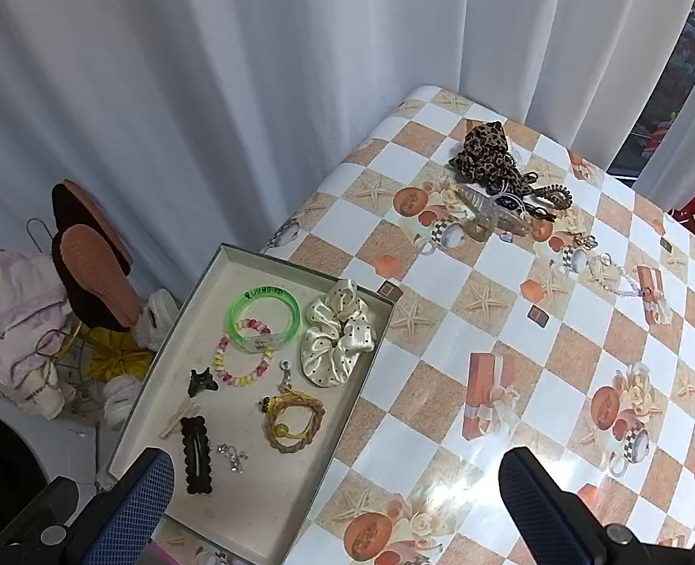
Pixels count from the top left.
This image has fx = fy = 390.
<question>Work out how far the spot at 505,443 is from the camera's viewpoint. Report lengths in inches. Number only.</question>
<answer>13.7</answer>
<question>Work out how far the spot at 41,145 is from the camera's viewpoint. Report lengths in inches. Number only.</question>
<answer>17.1</answer>
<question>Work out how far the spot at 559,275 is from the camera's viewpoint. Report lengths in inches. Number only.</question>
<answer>17.2</answer>
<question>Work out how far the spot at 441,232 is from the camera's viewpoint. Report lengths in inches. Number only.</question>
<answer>18.5</answer>
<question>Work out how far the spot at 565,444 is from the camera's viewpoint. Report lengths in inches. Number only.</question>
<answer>13.4</answer>
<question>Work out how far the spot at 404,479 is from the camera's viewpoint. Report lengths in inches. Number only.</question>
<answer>13.3</answer>
